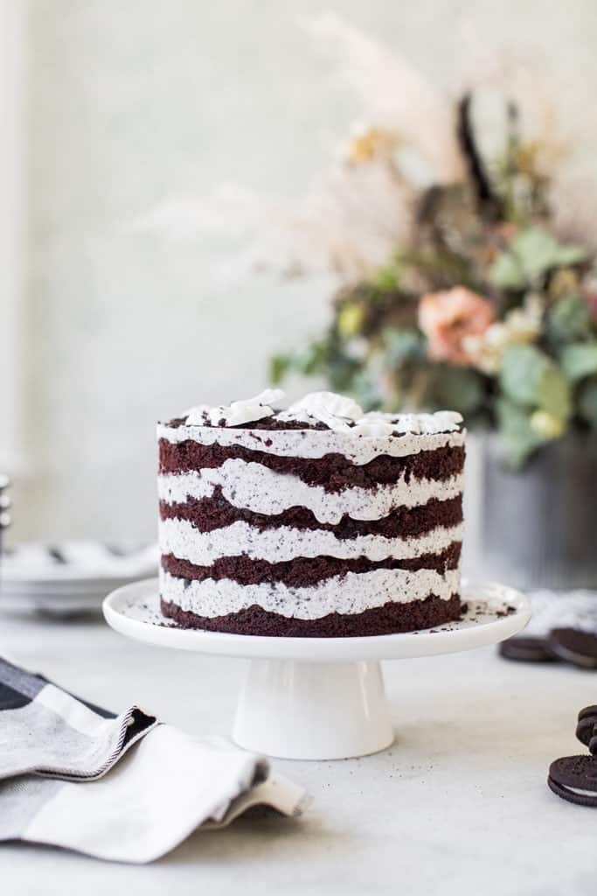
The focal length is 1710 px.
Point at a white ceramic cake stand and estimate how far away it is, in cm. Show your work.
Position in the image: (319, 669)
Endpoints: (121, 633), (523, 626)
Apparent span = √((523 − 121)² + (633 − 626)²) = 402 px
True span ≈ 19.2 cm
Distance = focal length × true span ÷ apparent span = 1710 × 19.2 ÷ 402 = 81.7 cm
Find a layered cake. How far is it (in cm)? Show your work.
Position in the image: (310, 519)
Endpoints: (160, 516), (461, 519)
Apparent span = √((461 − 160)² + (519 − 516)²) = 301 px
True span ≈ 14.1 cm
Distance = focal length × true span ÷ apparent span = 1710 × 14.1 ÷ 301 = 80.1 cm
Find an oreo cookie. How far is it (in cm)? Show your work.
Position in the image: (526, 649)
Endpoints: (499, 646), (557, 658)
Apparent span = √((557 − 499)² + (658 − 646)²) = 59 px
True span ≈ 3.4 cm
Distance = focal length × true span ÷ apparent span = 1710 × 3.4 ÷ 59 = 98.5 cm
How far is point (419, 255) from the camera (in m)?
1.290
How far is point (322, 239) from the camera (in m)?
1.286
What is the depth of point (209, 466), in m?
0.804
